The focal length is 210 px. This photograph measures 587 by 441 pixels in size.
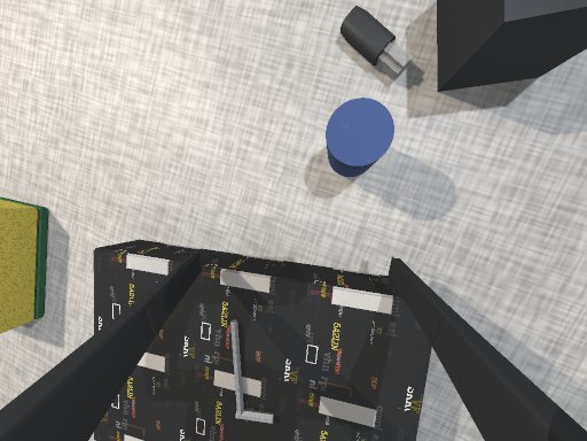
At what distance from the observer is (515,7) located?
0.252 feet

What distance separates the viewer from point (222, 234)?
0.161m

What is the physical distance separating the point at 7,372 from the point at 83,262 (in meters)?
0.160

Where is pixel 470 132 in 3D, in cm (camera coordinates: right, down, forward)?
(10.4, -5.2, 12.6)

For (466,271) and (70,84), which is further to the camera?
(70,84)

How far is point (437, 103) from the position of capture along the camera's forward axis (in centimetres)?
12.8

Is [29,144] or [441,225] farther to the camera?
[29,144]

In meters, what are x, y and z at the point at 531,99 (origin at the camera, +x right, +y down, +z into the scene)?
(0.133, -0.068, 0.120)

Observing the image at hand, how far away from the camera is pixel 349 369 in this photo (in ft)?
0.383

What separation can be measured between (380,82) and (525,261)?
13.8 centimetres

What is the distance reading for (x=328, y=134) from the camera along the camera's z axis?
99 millimetres

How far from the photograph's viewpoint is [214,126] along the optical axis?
15.5 cm

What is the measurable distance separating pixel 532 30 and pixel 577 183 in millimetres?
91

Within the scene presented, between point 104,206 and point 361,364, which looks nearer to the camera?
point 361,364

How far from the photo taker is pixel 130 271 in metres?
0.137

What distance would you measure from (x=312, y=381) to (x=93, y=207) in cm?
21.4

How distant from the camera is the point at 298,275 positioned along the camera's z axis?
0.127 metres
